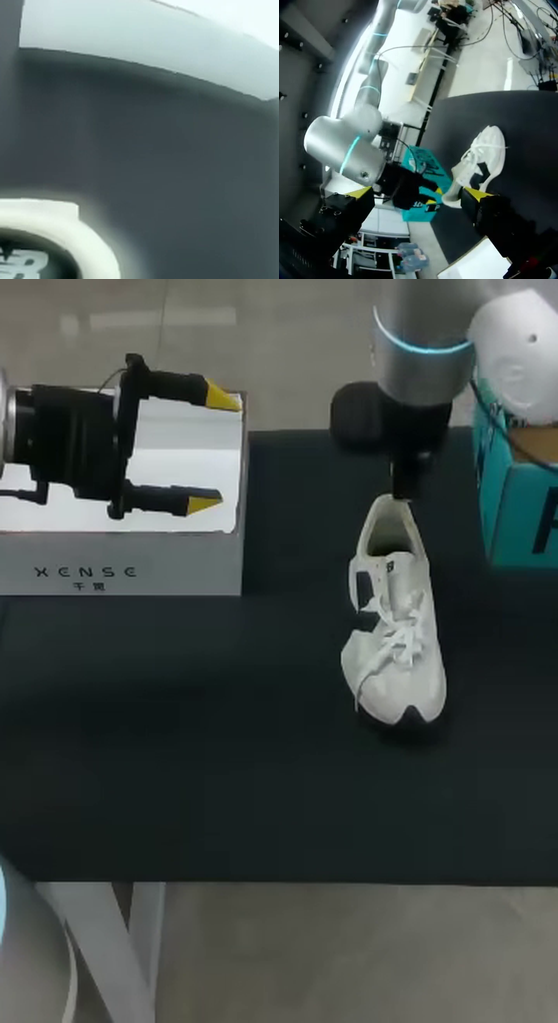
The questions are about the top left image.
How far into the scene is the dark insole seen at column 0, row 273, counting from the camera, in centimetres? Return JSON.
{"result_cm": 16.3}
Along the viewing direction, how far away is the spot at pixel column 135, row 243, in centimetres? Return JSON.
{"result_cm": 24.6}
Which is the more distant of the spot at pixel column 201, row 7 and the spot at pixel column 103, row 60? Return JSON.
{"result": "spot at pixel column 103, row 60"}
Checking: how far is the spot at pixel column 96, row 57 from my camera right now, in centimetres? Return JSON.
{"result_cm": 26.7}
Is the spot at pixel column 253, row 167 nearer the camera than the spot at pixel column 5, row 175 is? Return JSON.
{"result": false}
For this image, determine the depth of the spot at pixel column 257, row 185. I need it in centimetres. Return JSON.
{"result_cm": 32.1}
